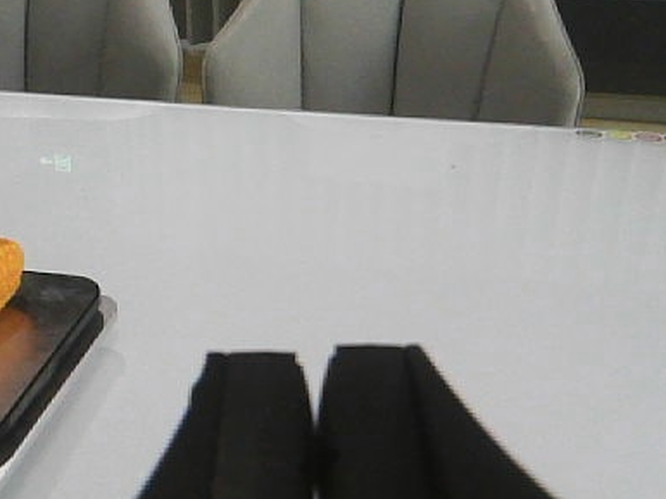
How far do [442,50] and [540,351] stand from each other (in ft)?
2.36

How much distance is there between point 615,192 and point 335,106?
0.54 metres

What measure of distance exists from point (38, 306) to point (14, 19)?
0.90 metres

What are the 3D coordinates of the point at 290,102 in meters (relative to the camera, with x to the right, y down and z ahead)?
(-0.059, -0.205, 1.175)

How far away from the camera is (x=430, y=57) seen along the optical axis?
115.9cm

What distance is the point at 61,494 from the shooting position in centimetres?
38.1

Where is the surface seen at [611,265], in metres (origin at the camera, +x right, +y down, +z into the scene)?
(0.196, 0.010, 0.615)

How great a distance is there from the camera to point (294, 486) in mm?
86

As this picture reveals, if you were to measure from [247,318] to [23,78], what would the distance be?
0.87 metres

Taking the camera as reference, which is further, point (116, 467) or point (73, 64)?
point (73, 64)

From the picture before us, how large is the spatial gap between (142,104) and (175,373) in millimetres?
511

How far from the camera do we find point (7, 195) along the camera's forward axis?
0.67 meters

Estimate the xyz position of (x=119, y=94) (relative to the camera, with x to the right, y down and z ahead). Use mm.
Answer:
(-296, -215, 1155)

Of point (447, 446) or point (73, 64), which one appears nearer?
point (447, 446)

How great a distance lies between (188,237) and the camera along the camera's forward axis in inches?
24.40

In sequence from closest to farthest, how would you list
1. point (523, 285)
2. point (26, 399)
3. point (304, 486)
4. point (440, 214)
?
point (304, 486) < point (26, 399) < point (523, 285) < point (440, 214)

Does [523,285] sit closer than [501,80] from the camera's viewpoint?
Yes

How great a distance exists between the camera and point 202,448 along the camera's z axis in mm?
90

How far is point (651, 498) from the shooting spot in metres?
0.41

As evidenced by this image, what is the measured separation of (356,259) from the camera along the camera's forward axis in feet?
1.97

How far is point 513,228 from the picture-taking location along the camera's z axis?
0.66 meters

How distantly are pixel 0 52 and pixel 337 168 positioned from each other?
703 millimetres

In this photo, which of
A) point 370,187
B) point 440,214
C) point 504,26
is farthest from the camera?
point 504,26
